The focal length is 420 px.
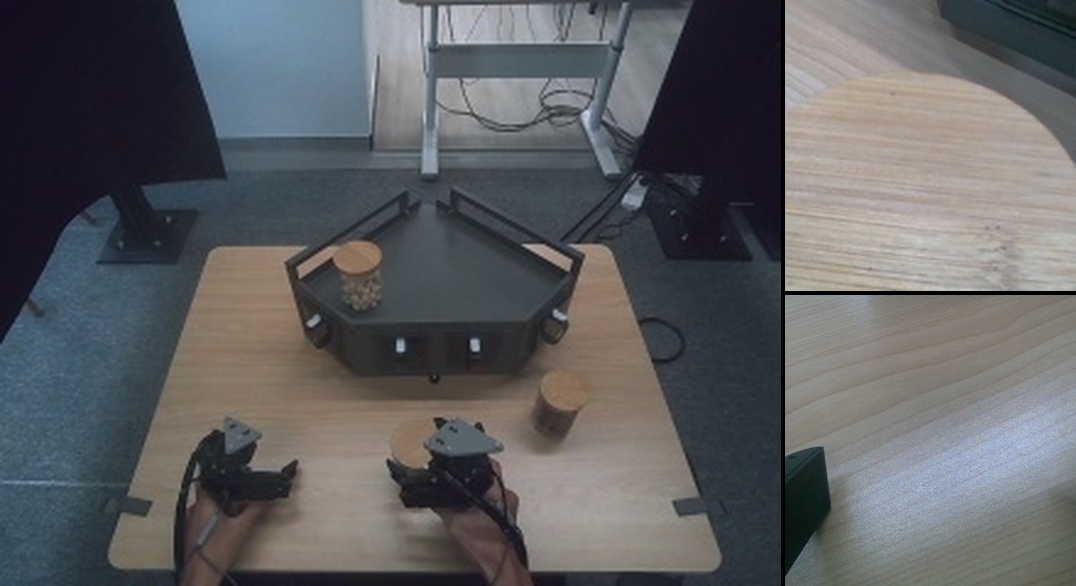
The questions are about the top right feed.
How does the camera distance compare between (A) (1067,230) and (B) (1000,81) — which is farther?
(B) (1000,81)

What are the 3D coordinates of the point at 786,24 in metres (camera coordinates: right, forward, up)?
(-0.094, 0.261, 0.079)

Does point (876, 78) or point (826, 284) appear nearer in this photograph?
point (826, 284)

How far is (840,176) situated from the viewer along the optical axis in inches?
3.25

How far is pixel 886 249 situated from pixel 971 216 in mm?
17

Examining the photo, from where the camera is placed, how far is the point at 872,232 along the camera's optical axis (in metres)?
0.076

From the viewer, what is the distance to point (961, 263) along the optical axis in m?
0.074

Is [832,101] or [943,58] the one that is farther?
[943,58]

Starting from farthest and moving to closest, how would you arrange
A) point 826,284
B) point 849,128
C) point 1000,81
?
point 1000,81 > point 849,128 > point 826,284

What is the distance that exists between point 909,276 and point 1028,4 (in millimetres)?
172

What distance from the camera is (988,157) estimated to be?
0.090 metres

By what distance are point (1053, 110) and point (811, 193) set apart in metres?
0.178

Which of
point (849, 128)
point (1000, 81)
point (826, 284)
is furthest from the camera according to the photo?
point (1000, 81)

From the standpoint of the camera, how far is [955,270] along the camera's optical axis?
0.073 m

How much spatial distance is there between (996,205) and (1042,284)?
1.6 centimetres

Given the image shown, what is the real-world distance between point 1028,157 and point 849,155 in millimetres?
37

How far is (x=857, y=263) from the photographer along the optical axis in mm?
71

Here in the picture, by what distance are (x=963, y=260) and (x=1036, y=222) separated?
0.054ft

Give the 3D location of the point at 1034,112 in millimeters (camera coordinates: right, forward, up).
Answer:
(53, 229, 17)

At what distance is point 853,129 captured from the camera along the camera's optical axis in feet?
0.298

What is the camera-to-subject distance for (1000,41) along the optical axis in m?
0.236

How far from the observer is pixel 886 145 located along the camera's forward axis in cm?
8.9

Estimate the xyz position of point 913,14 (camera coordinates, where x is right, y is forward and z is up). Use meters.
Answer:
(-0.012, 0.282, 0.089)
